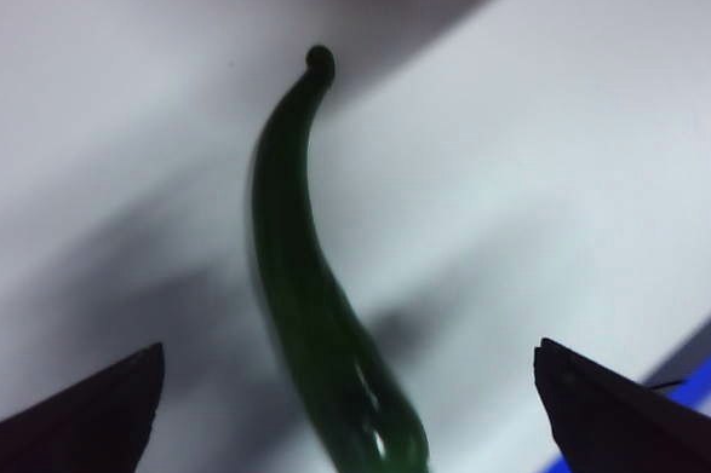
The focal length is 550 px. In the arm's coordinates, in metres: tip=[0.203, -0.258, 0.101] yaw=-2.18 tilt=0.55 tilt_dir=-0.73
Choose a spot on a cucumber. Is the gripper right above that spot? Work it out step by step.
Cucumber: at (320, 309)
Spot straight below the gripper: (342, 358)
Error right in the image ≈ -0.006 m
Error up in the image ≈ 0.016 m
Image right, in the arm's axes = (cos(yaw), sin(yaw)) = (cos(-2.18), sin(-2.18)) = (-0.572, -0.820)
Image up, in the arm's axes = (-sin(yaw), cos(yaw)) = (0.820, -0.572)
Move = error right × image right + error up × image up = -0.006 × (-0.572, -0.820) + 0.016 × (0.820, -0.572) = (0.017, -0.004) m
Goal = tip + move = (0.203, -0.258) + (0.017, -0.004) = (0.220, -0.262) m
Length of the move = √(0.017² + (-0.004)²) = 0.017 m
Lined up (within 0.02 m)? 0.017 < 0.02, so yes
